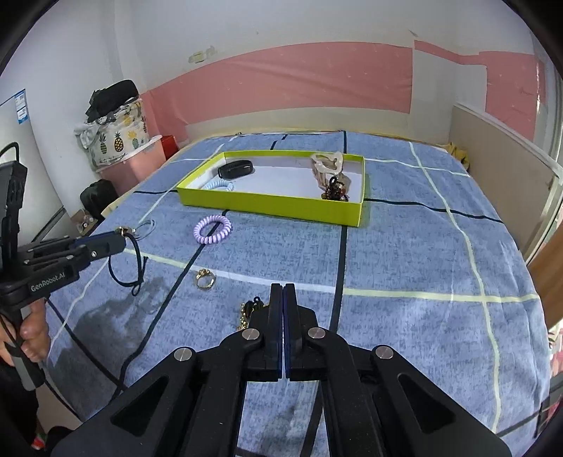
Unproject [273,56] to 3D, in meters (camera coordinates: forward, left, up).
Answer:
(1.049, 0.042, 1.168)

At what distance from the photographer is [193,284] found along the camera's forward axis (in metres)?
0.210

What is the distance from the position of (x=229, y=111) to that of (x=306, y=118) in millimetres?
587

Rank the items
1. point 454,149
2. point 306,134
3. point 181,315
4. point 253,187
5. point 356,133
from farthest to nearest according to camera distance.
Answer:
point 454,149 > point 306,134 > point 356,133 > point 253,187 > point 181,315

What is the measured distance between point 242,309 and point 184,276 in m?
0.081

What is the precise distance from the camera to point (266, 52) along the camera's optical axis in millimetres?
1031

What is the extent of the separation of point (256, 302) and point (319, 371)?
4.73 inches

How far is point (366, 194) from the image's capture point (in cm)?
29.8

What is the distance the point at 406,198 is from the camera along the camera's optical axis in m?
0.283

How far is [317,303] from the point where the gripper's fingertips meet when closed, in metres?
0.065

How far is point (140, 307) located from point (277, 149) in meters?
0.402

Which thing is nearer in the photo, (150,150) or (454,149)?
(454,149)

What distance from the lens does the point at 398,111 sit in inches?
41.63

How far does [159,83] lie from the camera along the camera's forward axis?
4.328ft

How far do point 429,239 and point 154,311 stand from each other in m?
0.319

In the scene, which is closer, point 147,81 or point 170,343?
point 170,343

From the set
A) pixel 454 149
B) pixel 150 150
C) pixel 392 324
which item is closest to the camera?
pixel 392 324

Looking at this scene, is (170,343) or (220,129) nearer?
(170,343)

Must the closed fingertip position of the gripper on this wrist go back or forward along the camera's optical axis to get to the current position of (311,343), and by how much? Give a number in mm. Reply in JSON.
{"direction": "back", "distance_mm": 56}

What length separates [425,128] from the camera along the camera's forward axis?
104.4 centimetres

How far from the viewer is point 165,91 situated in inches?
54.09

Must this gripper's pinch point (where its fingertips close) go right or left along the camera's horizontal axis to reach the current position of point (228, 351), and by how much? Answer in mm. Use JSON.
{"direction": "left", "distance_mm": 19}

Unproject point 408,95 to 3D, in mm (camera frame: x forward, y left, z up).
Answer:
(954, -799, 876)

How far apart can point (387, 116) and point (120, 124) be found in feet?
5.653

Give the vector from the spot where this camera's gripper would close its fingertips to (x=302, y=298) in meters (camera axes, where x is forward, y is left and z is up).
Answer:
(0.057, -0.019, -0.019)

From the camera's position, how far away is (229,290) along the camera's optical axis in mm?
202

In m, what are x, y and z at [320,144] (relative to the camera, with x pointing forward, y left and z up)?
(0.449, -0.090, 0.205)
